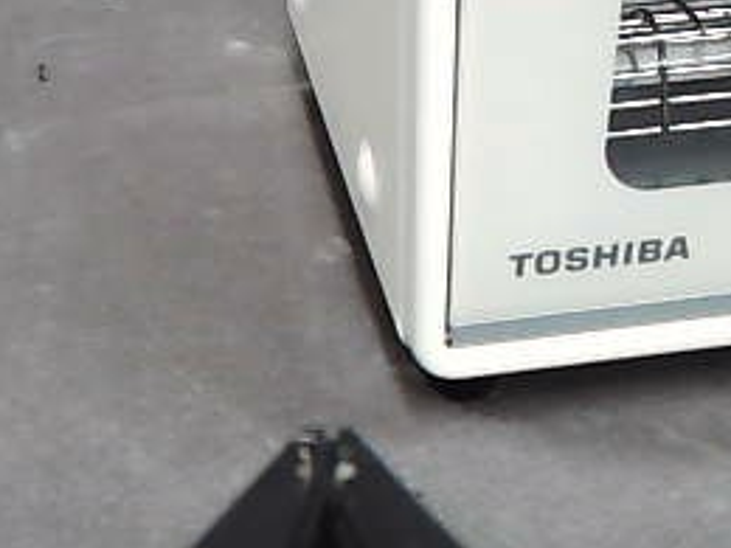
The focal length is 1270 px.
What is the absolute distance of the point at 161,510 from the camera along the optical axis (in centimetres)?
28.7

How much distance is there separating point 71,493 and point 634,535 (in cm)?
12.6

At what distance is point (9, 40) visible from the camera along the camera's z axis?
0.491 metres

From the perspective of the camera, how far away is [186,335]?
1.113 feet

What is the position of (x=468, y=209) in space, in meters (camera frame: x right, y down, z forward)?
(0.022, -0.014, 0.268)

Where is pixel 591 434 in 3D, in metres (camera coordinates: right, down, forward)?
(0.054, 0.038, 0.308)

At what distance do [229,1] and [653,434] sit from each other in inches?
11.34

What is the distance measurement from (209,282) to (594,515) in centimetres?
12.9

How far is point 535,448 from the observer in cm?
30.4

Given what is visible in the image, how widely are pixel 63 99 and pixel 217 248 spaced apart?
0.115 m

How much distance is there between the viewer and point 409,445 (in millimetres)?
305

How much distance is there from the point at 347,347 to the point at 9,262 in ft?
0.346

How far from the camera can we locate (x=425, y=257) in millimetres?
274

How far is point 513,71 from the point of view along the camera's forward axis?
250 millimetres

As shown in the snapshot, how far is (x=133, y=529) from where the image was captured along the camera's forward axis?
0.283 m

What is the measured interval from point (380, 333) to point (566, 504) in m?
0.073

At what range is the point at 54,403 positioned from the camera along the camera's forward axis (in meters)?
0.317

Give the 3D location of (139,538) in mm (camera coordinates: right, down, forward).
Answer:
(-50, 58, 281)
